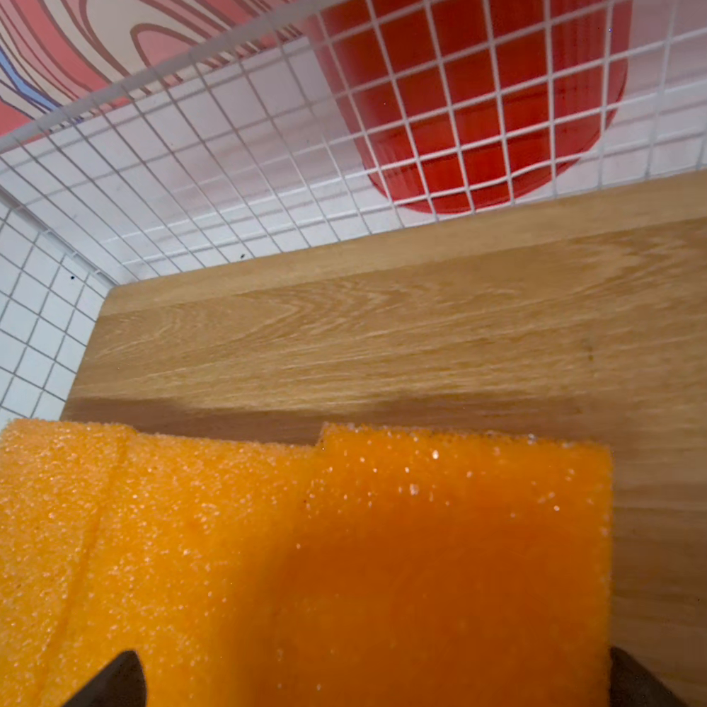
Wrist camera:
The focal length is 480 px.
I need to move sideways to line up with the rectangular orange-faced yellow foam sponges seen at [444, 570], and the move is 0.7 inches to the right.
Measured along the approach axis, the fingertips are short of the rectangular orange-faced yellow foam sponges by 0.5 inches.
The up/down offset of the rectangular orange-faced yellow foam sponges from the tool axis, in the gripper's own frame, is 0.5 inches up.
